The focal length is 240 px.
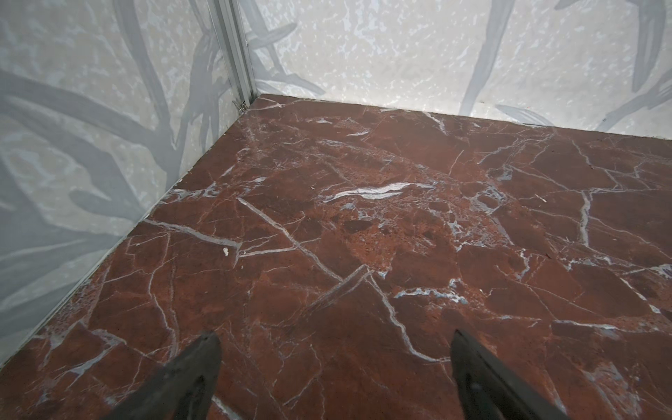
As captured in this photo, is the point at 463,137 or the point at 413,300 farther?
the point at 463,137

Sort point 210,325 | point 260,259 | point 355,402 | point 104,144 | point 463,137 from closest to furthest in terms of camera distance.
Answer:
point 355,402 → point 210,325 → point 260,259 → point 104,144 → point 463,137

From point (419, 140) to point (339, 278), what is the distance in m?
0.22

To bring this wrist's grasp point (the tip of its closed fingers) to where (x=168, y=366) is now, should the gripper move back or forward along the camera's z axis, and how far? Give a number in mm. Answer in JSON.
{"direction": "back", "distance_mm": 20}

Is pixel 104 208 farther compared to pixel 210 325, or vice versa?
pixel 104 208

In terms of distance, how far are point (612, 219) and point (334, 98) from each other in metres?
0.40

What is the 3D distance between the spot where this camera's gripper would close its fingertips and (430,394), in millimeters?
97

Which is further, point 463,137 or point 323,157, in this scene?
point 463,137

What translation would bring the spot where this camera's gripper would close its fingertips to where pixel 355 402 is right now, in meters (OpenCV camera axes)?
(0.013, 0.059, 0.049)

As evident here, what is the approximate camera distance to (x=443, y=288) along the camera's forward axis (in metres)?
0.19

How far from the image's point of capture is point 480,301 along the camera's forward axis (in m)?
0.18

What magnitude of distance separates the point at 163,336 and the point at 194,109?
30.7 cm

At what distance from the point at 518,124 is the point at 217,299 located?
44.0 cm

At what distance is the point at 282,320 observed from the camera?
6.84 inches

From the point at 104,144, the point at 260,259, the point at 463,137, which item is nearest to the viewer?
the point at 260,259

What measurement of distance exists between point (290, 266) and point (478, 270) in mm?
159

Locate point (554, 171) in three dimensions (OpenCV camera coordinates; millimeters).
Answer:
(262, -42, 282)

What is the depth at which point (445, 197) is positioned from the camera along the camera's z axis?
0.25 metres

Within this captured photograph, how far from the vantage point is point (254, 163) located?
290 millimetres

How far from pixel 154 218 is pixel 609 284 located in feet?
1.34

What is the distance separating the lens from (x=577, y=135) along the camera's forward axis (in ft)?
1.09

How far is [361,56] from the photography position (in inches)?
14.90

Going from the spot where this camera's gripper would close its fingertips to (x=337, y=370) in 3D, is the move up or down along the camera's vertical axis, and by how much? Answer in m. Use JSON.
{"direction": "down", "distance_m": 0.048}

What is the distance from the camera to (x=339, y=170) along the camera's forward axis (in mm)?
283

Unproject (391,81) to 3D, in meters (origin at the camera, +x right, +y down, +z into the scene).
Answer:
(0.095, -0.198, 0.394)

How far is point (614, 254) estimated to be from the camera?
0.21m

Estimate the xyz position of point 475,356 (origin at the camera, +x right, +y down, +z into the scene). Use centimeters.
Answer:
(4.6, 4.5, 7.7)
